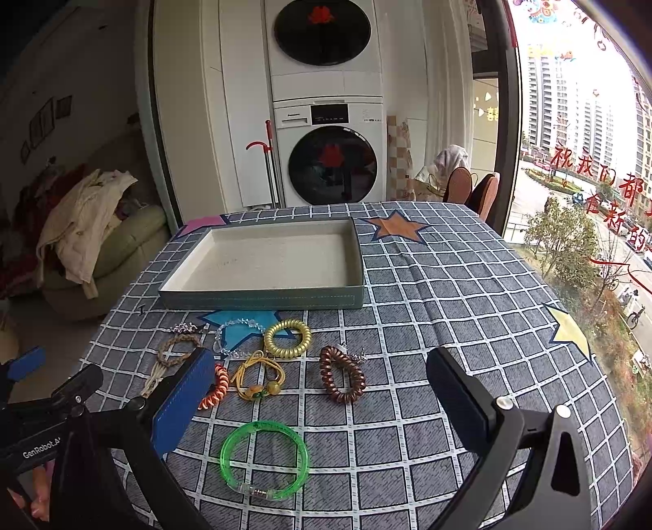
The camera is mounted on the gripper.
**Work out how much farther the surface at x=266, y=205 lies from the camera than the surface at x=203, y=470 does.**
~1.31 meters

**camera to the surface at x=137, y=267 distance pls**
~0.92 meters

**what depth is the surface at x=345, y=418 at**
~0.20 meters

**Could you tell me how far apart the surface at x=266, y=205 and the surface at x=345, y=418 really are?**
~1.43 meters

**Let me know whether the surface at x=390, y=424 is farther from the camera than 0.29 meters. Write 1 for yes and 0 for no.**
0

